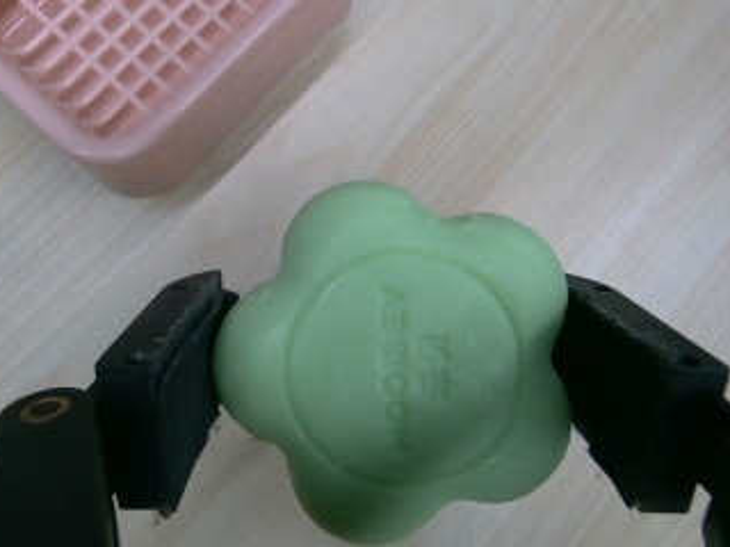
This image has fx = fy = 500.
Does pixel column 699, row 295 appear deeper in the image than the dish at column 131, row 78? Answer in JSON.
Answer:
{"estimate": true}
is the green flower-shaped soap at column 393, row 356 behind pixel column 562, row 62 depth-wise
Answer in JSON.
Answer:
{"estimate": false}
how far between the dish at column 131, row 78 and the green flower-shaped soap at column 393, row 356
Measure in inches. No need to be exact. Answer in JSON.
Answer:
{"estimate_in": 5}
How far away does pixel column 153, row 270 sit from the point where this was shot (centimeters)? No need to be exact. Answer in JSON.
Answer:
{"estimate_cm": 17}
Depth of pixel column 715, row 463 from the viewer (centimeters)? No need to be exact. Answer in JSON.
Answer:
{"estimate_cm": 7}
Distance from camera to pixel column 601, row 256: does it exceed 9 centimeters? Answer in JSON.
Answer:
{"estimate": true}
